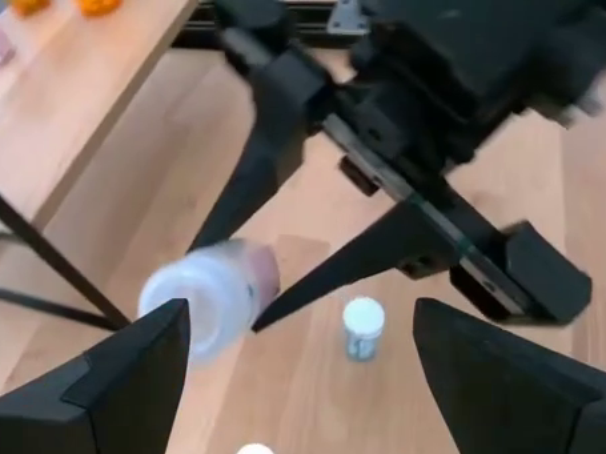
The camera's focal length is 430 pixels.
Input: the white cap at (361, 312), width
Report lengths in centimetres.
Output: I'd put it at 2.5 centimetres.
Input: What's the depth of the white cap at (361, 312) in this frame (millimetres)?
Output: That's 280 millimetres.
